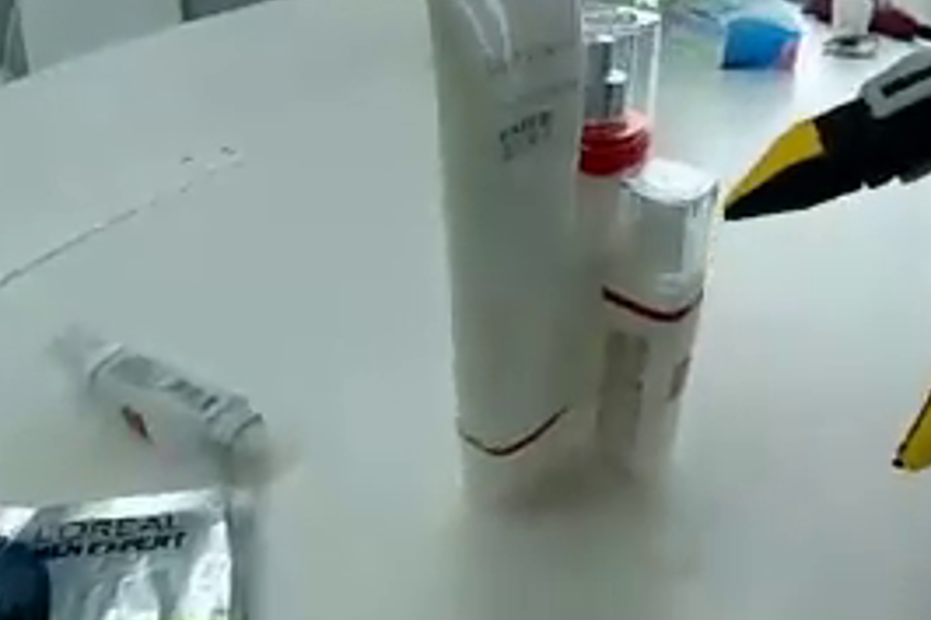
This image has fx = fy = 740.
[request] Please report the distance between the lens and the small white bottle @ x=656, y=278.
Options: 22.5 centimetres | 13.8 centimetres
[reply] 22.5 centimetres
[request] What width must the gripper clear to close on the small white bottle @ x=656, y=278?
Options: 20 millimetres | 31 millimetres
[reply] 31 millimetres
